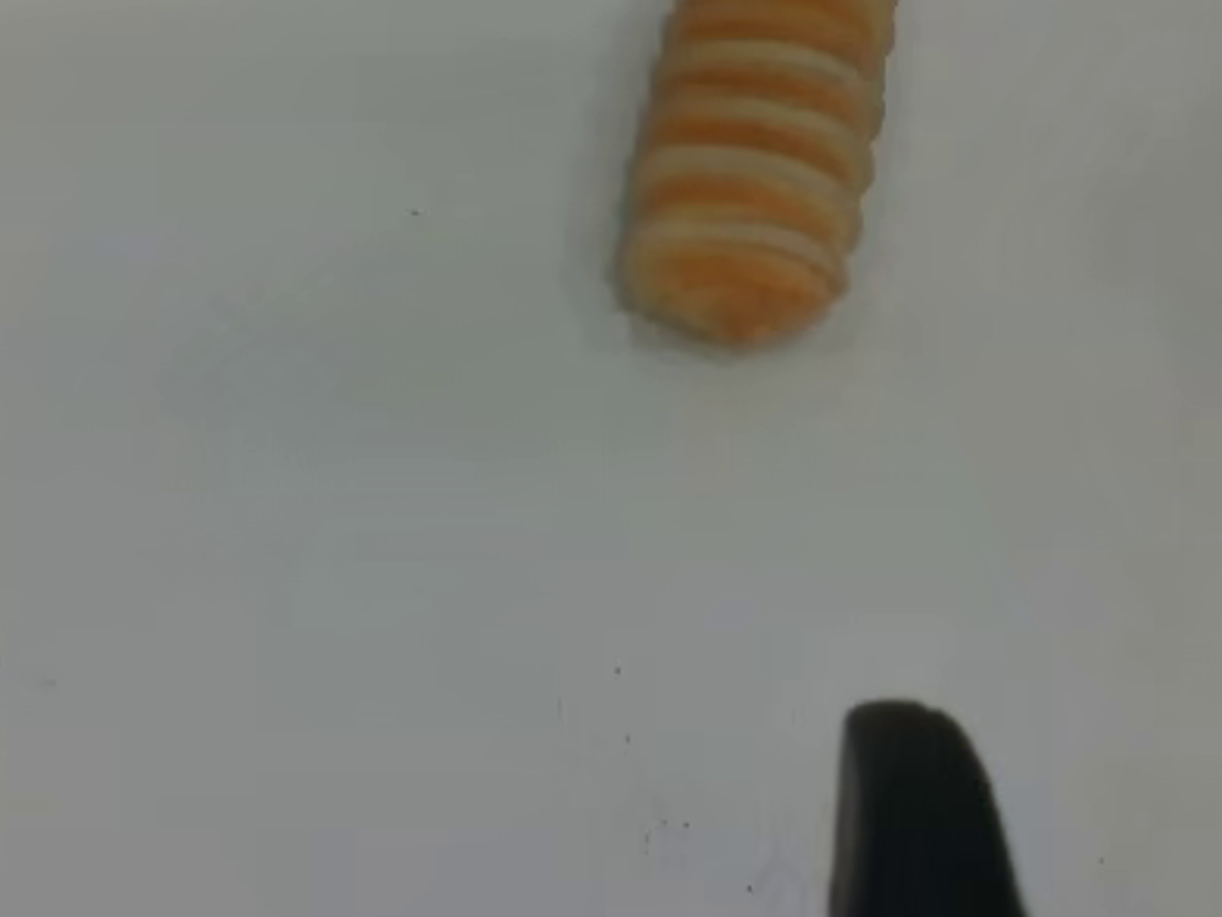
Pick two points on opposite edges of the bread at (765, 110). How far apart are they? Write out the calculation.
Physical span ≈ 6.5 cm
Edges: (650, 84), (878, 136)
Span in pixels = √((878 - 650)² + (136 - 84)²) = 234 px
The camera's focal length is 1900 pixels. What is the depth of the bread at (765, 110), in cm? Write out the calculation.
Depth = focal length × physical span / span in pixels = 1900 × 6.5 / 234 = 52.8 cm
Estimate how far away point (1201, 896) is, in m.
0.47
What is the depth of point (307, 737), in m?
0.47
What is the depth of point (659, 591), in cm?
49.6
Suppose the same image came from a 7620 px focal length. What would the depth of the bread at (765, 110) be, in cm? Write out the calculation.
Depth = focal length × physical span / span in pixels = 7620 × 6.5 / 234 = 211.7 cm
